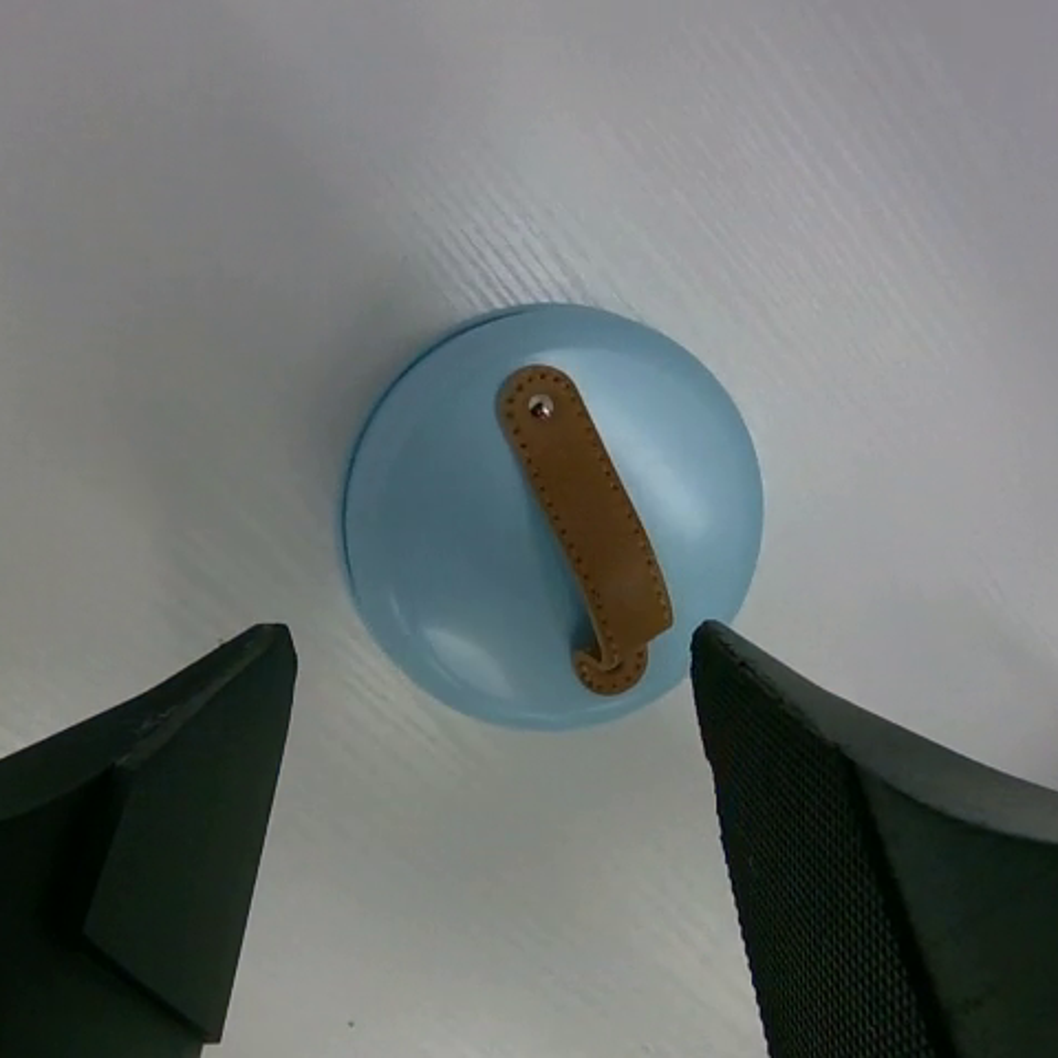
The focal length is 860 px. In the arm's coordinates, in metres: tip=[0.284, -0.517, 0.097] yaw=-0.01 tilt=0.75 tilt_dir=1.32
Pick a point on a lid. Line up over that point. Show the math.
Lid: at (450, 532)
Spot straight below the gripper: (438, 578)
Offset right in the picture ≈ 0.003 m
Offset up in the picture ≈ 0.011 m
Picture right, in the arm's axes = (cos(yaw), sin(yaw)) = (cos(-0.01), sin(-0.01)) = (1.000, -0.010)
Picture up, in the arm's axes = (-sin(yaw), cos(yaw)) = (0.010, 1.000)
Move = offset right * picture right + offset up * picture up = 0.003 * (1.000, -0.010) + 0.011 * (0.010, 1.000) = (0.003, 0.011) m
New position = tip + move = (0.284, -0.517) + (0.003, 0.011) = (0.287, -0.506) m
Length of the move = sqrt(0.003^2 + 0.011^2) = 0.011 m
Already lined up (within 0.02 m)? 0.011 < 0.02, so yes
